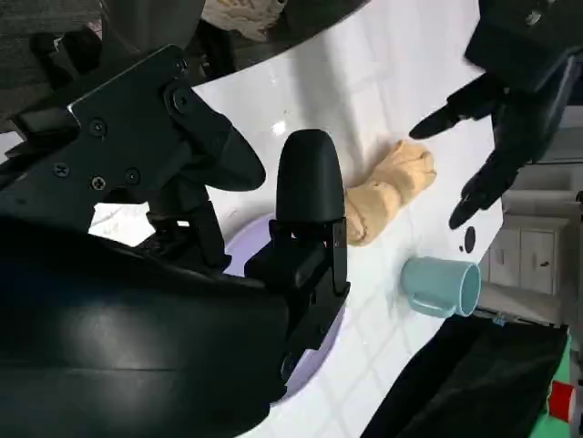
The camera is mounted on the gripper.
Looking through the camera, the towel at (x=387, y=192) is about 443 mm away.
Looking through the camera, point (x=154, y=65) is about 86 mm away.
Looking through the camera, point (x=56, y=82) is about 804 mm away.
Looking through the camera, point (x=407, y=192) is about 465 mm away.
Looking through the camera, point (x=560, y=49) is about 221 mm away.
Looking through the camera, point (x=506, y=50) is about 235 mm away.
